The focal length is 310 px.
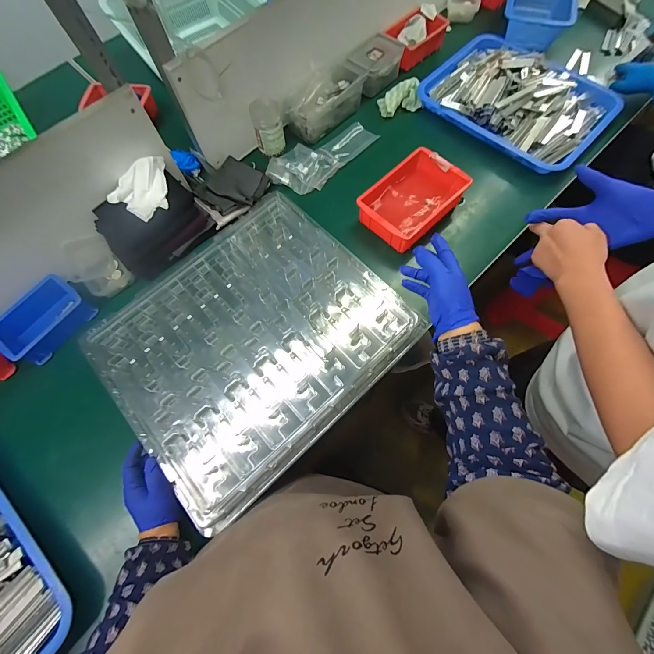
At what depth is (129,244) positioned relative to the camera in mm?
597

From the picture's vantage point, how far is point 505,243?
2.062 feet

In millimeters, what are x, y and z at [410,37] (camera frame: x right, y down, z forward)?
(210, -730, 791)

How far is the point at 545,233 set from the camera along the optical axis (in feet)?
1.598

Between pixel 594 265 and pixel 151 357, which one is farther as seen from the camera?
pixel 151 357

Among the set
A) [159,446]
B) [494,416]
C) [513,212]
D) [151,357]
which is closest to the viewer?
[494,416]

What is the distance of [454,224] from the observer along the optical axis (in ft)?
2.113

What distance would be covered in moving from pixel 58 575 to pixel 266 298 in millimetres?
513

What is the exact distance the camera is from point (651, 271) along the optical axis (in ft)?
1.277

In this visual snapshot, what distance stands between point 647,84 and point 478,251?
20.71 inches

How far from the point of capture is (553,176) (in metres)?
0.678

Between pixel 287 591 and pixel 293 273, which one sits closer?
pixel 287 591

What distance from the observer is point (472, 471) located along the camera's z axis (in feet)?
1.163

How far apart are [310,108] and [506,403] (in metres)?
0.721

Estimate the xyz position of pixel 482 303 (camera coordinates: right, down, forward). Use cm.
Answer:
(57.2, -8.4, 114.5)

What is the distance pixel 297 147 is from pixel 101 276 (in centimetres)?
49.8

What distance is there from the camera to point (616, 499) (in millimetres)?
216

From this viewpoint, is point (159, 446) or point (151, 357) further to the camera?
point (151, 357)

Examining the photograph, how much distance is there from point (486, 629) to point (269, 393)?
38.0 cm

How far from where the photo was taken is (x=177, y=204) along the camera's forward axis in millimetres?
576

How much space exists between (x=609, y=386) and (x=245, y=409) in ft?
1.503

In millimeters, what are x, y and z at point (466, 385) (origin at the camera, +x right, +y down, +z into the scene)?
(164, 69, 365)

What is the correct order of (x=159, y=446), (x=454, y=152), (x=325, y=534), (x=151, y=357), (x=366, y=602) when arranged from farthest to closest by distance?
(x=454, y=152), (x=151, y=357), (x=159, y=446), (x=325, y=534), (x=366, y=602)
